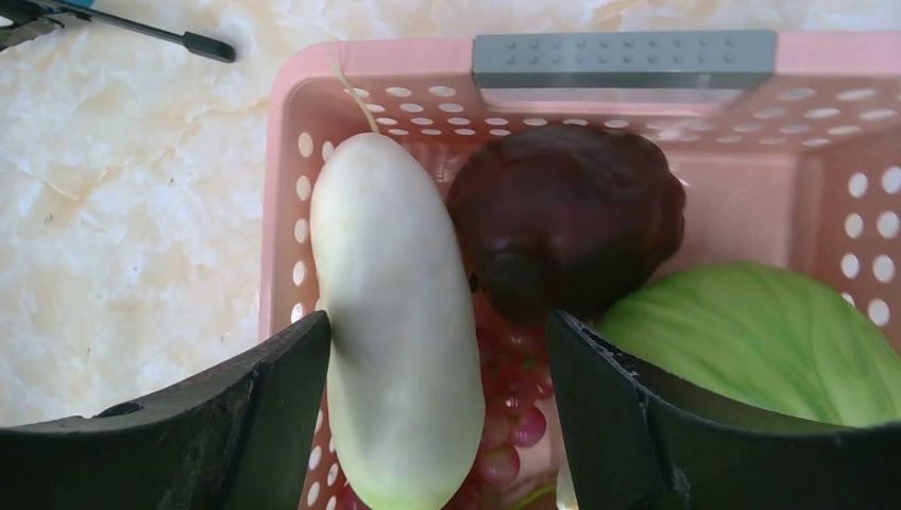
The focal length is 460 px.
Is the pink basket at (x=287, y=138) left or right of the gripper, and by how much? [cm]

left 4.9

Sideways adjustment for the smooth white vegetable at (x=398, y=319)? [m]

left 0.012

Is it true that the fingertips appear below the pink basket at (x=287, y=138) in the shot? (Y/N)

Y

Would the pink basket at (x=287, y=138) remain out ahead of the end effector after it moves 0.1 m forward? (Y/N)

N

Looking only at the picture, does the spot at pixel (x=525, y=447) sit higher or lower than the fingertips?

lower

